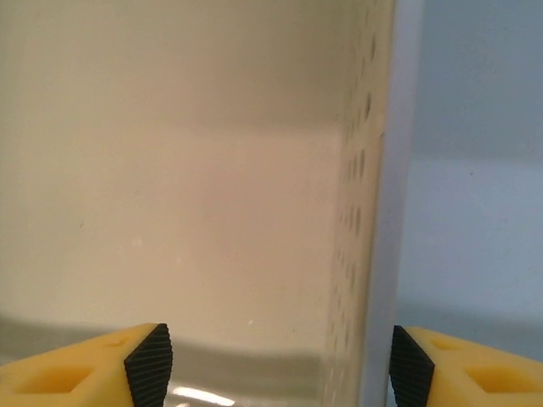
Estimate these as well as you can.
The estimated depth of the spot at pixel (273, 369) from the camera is 16.5 centimetres.
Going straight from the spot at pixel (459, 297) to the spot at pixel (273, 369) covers 8.7 centimetres.
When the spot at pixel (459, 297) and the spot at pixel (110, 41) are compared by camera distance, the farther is the spot at pixel (110, 41).
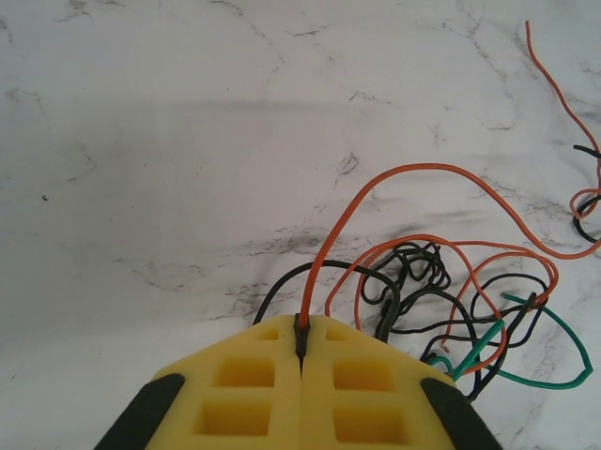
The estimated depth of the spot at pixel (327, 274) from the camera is 17.6 centimetres.
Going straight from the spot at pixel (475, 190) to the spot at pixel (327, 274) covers 10.2 centimetres.
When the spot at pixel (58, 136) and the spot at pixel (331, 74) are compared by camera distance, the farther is the spot at pixel (331, 74).
